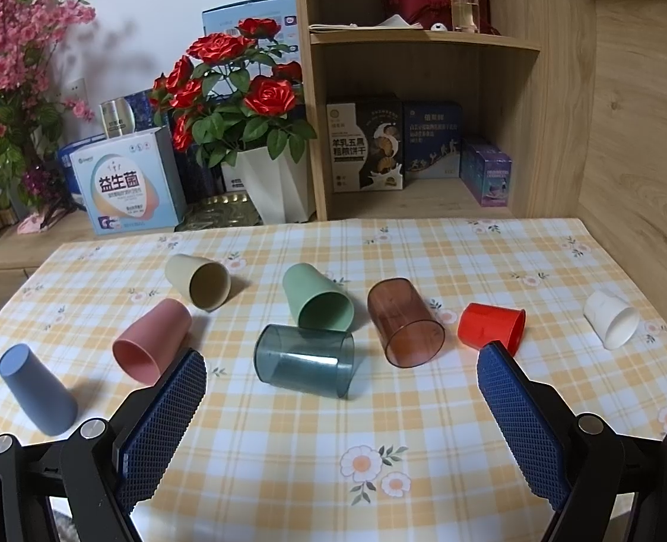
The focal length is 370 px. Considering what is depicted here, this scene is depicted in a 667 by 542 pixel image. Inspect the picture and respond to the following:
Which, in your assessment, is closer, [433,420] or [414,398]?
[433,420]

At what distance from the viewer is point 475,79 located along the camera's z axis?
0.825 m

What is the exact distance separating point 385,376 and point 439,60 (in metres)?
0.807

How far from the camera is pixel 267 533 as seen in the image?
0.826 ft

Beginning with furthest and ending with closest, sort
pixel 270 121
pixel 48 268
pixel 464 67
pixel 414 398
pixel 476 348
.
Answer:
pixel 464 67 > pixel 48 268 > pixel 270 121 > pixel 476 348 > pixel 414 398

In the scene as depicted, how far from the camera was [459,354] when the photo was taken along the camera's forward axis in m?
0.406

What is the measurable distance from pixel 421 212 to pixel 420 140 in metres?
0.225

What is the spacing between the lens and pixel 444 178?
92.2 cm

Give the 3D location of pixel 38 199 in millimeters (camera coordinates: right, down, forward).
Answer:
(-1010, -231, 938)

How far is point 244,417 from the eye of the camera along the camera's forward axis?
35.9cm

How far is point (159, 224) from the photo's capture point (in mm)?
814

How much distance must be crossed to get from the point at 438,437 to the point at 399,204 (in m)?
0.579

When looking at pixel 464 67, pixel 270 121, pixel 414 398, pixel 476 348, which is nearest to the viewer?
pixel 414 398

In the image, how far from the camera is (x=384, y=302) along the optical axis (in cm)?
41.3

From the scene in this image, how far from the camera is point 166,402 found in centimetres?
8.6

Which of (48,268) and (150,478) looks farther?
(48,268)

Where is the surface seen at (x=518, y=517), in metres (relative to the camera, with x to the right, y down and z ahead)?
(0.159, 0.216, 0.235)

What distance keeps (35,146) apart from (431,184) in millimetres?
1310

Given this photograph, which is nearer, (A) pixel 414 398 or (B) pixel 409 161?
(A) pixel 414 398

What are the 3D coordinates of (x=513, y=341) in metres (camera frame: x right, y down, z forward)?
(0.207, 0.083, 0.384)

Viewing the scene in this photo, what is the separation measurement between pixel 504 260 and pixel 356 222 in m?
0.284

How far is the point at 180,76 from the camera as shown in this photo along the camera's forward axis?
1.753 ft

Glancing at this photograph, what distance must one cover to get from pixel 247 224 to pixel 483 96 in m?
0.671
